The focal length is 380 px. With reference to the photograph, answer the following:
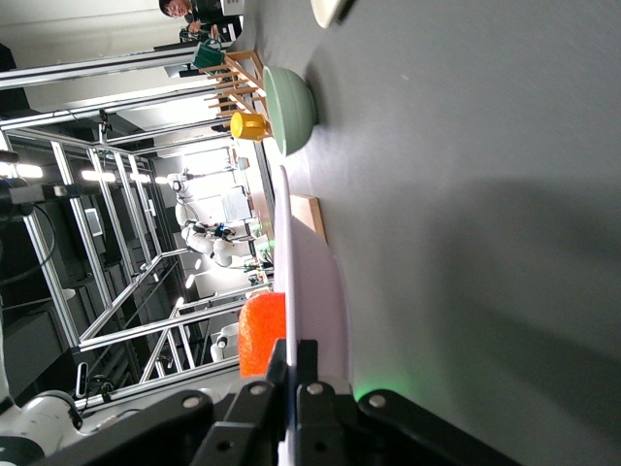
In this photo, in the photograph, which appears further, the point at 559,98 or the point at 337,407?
the point at 559,98

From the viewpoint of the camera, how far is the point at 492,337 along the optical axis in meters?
0.239

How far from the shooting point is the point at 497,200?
0.668 feet

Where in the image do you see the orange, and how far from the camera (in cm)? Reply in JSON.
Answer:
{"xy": [261, 332], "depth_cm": 20.5}

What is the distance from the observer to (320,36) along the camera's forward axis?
435mm

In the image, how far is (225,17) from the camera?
3.895 ft

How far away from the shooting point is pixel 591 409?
0.173 metres

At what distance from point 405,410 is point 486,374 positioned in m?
0.181

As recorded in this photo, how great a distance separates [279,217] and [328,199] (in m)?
0.337

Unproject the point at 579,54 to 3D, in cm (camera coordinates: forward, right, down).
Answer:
(13.9, 9.9, -6.7)

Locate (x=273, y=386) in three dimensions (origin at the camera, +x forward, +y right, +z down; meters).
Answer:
(0.123, -0.013, 0.050)

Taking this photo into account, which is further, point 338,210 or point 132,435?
point 338,210

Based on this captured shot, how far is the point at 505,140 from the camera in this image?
0.187m

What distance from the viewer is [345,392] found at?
127mm

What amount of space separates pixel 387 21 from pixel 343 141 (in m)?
0.181

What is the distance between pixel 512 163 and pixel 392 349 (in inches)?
12.56

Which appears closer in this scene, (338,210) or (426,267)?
(426,267)

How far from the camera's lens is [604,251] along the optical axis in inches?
5.85
